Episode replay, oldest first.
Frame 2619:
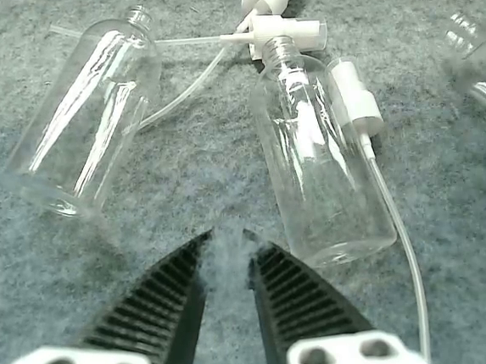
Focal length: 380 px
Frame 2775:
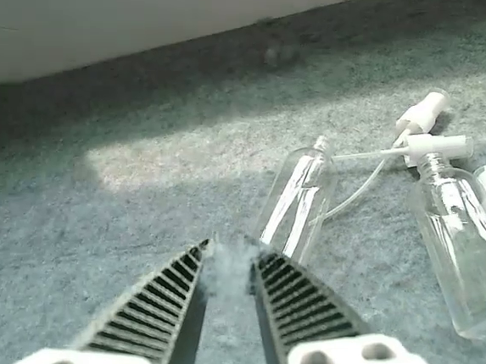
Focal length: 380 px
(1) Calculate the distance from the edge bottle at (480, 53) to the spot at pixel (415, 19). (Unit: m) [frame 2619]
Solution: 0.043
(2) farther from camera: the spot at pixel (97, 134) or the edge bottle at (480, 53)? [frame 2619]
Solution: edge bottle at (480, 53)
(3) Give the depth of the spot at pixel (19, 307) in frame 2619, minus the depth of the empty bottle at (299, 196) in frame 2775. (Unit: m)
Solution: -0.088
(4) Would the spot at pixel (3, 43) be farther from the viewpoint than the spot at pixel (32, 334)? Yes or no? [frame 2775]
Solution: yes
